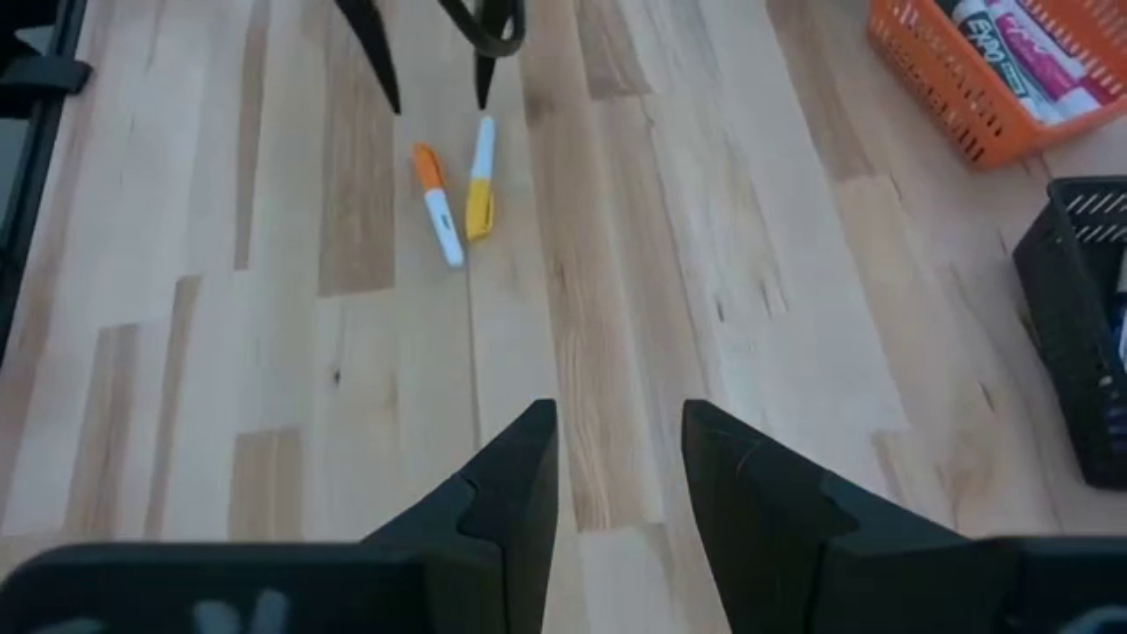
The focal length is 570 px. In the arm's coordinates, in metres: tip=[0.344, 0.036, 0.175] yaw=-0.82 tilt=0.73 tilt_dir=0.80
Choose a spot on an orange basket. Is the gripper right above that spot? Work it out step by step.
Orange basket: at (983, 120)
Going straight down, the gripper lands at: (603, 495)
Error right in the picture ≈ 0.213 m
Error up in the picture ≈ 0.195 m
Picture right, in the arm's axes = (cos(yaw), sin(yaw)) = (cos(-0.82), sin(-0.82)) = (0.682, -0.731)
Picture up, in the arm's axes = (-sin(yaw), cos(yaw)) = (0.731, 0.682)
Move = error right × picture right + error up × picture up = 0.213 × (0.682, -0.731) + 0.195 × (0.731, 0.682) = (0.288, -0.023) m
Goal = tip + move = (0.344, 0.036) + (0.288, -0.023) = (0.632, 0.013) m
Distance to move = √(0.288² + (-0.023)²) = 0.289 m
Lined up (within 0.02 m)? 0.289 ≥ 0.02, so no
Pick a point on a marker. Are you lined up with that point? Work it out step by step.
Marker: at (428, 169)
Going straight down, the gripper lands at: (603, 495)
Error right in the picture ≈ -0.103 m
Error up in the picture ≈ 0.189 m
Picture right, in the arm's axes = (cos(yaw), sin(yaw)) = (cos(-0.82), sin(-0.82)) = (0.682, -0.731)
Picture up, in the arm's axes = (-sin(yaw), cos(yaw)) = (0.731, 0.682)
Move = error right × picture right + error up × picture up = -0.103 × (0.682, -0.731) + 0.189 × (0.731, 0.682) = (0.068, 0.204) m
Goal = tip + move = (0.344, 0.036) + (0.068, 0.204) = (0.412, 0.240) m
Distance to move = √(0.068² + 0.204²) = 0.215 m
Lined up (within 0.02 m)? 0.215 ≥ 0.02, so no
